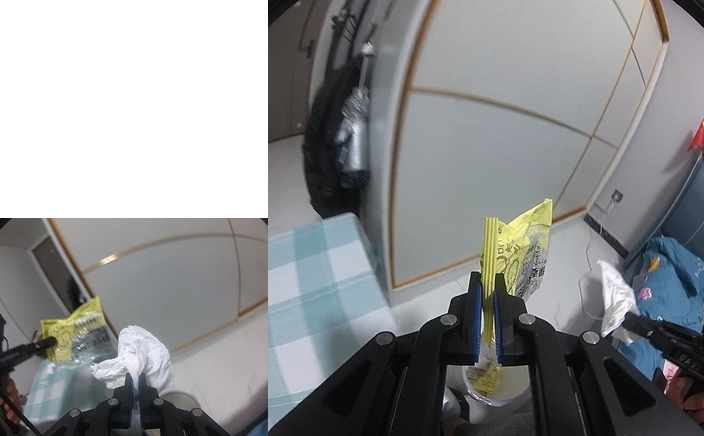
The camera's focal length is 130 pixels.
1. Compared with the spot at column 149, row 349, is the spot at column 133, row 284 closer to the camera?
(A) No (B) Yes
(A) No
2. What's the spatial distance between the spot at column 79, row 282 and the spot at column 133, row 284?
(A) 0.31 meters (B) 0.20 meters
(B) 0.20 meters
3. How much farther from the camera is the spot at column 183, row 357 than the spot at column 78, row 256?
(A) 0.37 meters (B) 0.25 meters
(A) 0.37 meters
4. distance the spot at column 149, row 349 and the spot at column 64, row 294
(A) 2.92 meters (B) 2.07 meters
(A) 2.92 meters
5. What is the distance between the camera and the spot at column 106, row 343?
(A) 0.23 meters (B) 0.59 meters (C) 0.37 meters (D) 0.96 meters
(A) 0.23 meters
